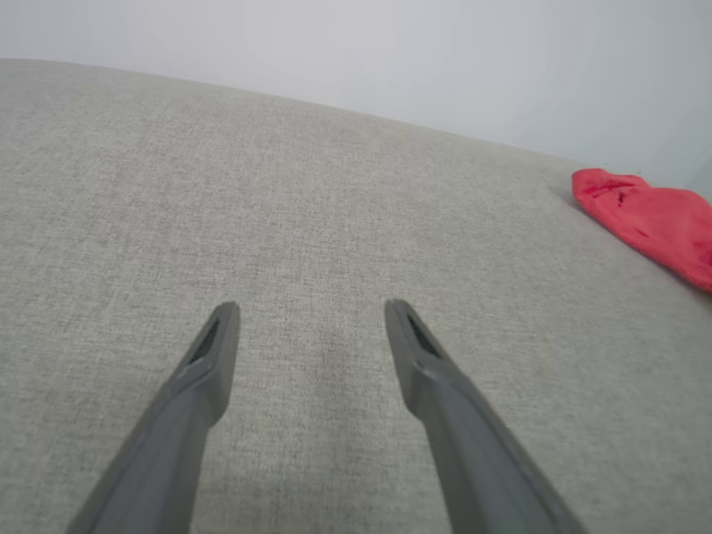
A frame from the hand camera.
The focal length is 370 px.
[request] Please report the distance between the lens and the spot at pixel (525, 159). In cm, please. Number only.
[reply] 32.9
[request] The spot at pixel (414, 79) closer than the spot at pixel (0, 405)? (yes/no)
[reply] no
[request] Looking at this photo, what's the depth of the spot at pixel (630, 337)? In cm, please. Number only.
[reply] 19.4
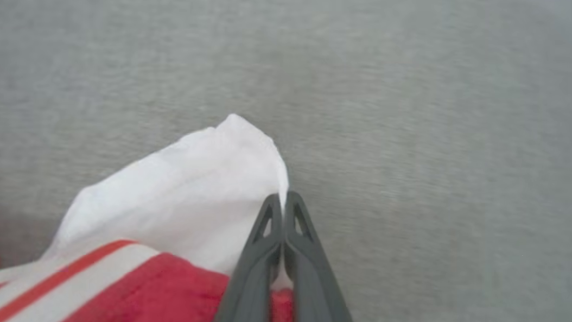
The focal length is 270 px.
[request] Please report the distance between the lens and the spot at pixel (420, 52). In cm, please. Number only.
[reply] 19.0
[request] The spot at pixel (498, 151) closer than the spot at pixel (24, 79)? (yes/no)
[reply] no
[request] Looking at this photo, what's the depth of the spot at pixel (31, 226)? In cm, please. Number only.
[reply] 11.6
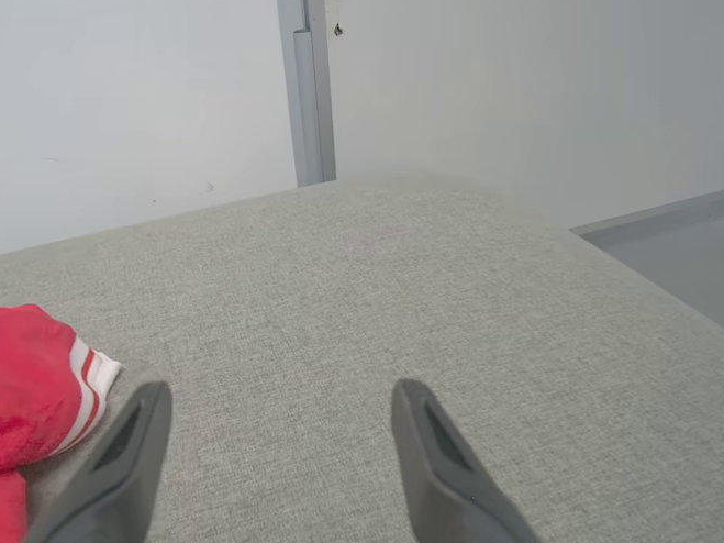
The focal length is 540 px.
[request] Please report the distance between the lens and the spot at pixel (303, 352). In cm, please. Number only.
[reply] 27.0
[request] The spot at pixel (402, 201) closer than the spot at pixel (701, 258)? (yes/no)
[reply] yes
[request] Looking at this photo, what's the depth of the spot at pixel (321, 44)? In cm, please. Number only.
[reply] 62.9
